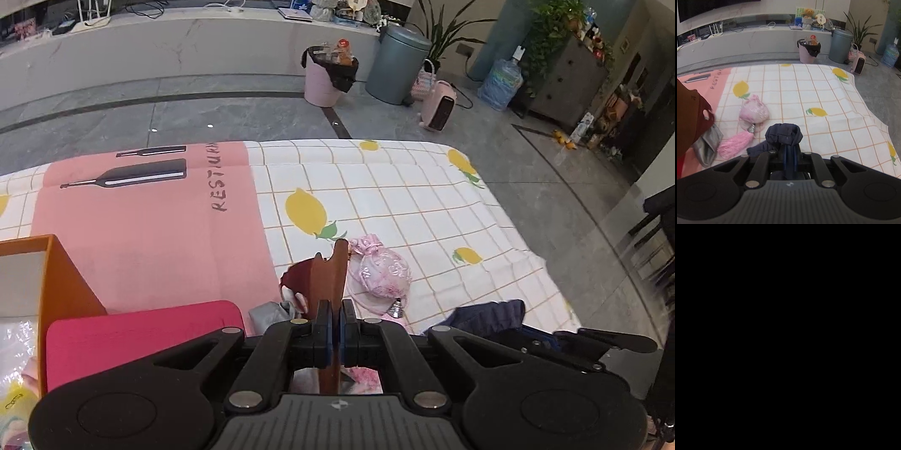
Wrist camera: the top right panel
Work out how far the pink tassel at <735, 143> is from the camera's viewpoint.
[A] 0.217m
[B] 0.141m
A

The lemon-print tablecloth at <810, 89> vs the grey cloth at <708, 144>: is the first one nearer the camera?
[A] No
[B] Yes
A

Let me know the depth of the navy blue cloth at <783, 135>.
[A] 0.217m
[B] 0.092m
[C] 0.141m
C

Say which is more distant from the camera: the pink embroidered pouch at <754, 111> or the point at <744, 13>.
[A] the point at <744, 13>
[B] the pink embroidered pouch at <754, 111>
A

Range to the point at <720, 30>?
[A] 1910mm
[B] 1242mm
B

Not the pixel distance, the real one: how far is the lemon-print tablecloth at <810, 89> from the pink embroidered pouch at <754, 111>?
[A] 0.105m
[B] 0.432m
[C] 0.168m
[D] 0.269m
C

